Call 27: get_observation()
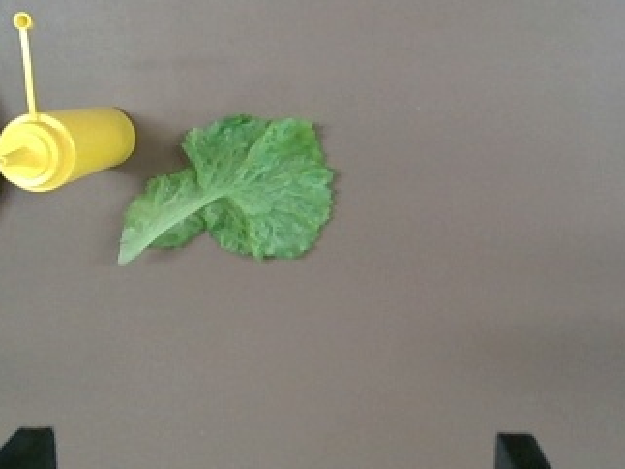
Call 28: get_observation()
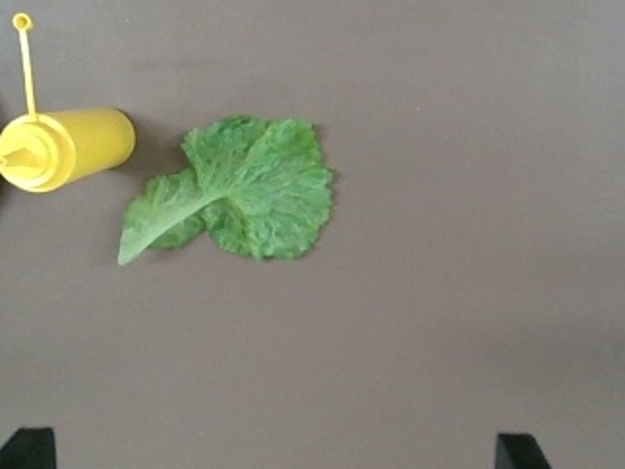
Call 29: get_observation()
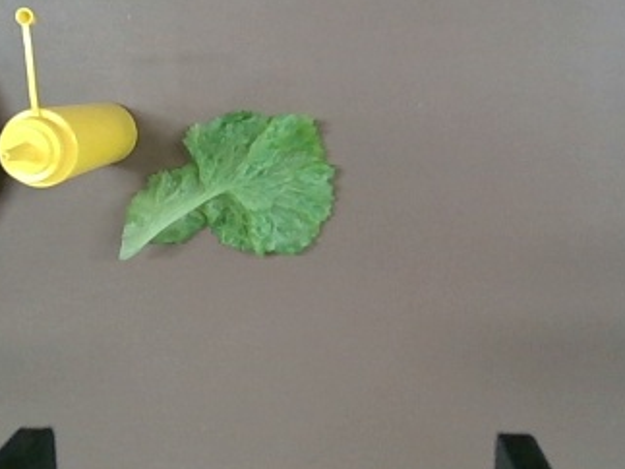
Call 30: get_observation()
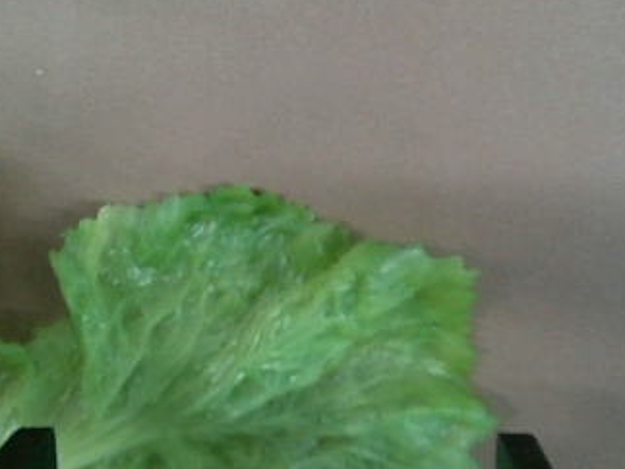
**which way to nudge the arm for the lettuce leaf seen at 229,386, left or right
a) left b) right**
a

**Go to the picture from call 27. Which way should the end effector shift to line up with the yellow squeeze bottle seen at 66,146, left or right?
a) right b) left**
b

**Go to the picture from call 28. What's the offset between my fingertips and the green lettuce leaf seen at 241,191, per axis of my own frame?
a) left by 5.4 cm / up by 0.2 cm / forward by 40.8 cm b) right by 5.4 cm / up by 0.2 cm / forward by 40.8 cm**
a

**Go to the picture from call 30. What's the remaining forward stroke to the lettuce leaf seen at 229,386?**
1.7 cm

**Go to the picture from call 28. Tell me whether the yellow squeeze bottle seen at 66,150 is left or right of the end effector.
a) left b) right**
a

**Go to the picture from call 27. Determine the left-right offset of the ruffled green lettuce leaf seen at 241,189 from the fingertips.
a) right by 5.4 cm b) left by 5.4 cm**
b

